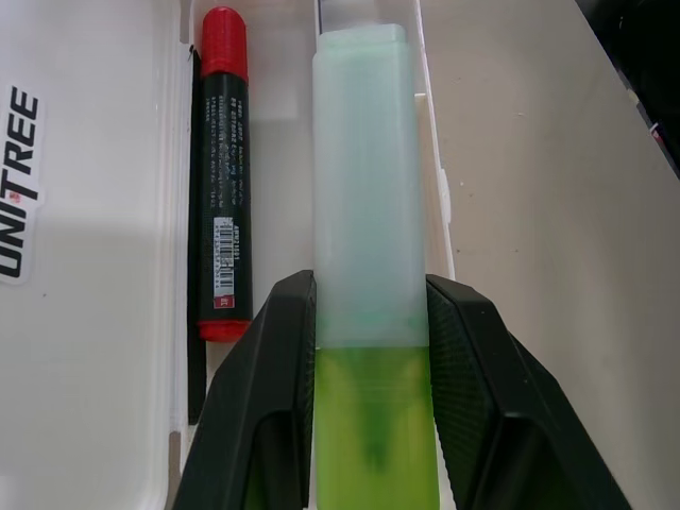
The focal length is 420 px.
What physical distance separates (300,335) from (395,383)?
2.7 cm

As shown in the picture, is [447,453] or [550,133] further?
[550,133]

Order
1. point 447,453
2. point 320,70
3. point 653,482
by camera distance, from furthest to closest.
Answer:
1. point 653,482
2. point 320,70
3. point 447,453

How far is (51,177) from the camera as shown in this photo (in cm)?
11.7

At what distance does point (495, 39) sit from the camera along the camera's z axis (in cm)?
21.4

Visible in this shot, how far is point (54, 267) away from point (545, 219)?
18.5cm

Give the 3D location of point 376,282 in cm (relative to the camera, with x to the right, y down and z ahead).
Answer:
(0.8, 0.5, 8.9)

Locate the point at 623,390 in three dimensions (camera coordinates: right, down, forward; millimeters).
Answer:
(111, 52, 162)

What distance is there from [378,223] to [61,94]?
10.5 centimetres

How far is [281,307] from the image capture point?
7.6 cm

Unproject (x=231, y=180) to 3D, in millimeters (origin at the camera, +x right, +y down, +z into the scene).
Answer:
(-37, -26, 142)

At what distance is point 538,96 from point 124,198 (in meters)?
0.192

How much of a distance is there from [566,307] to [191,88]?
0.174m

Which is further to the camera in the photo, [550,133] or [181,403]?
[550,133]

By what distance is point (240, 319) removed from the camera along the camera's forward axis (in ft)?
0.426

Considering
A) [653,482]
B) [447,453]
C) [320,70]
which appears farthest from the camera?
[653,482]

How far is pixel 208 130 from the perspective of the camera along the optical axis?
14.6cm

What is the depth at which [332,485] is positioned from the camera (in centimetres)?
8.5

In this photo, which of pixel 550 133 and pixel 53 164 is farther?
pixel 550 133

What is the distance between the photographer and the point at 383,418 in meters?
0.084

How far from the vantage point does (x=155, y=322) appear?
0.133 metres

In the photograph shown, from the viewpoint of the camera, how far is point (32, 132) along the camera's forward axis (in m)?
0.115

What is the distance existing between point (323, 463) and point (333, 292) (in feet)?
0.117
